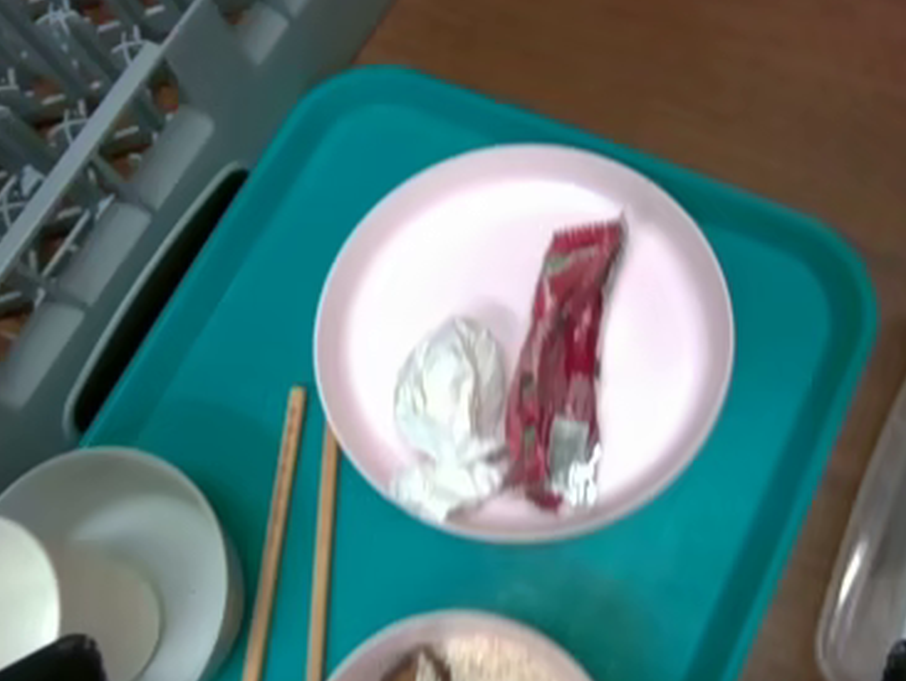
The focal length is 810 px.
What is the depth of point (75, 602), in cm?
28.2
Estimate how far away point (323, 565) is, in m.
0.350
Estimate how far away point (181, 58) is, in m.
0.339
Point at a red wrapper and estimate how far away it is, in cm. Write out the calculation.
Position in the image: (553, 394)
Opposite edges: (542, 505), (577, 227)
Apparent size = sqrt((577 - 542)^2 + (505 - 227)^2) = 280 px
Real size: about 12.7 cm
Distance = focal length * real size / apparent size = 810 * 12.7 / 280 = 36.7 cm
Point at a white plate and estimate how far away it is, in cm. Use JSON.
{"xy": [441, 253], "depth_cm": 37.9}
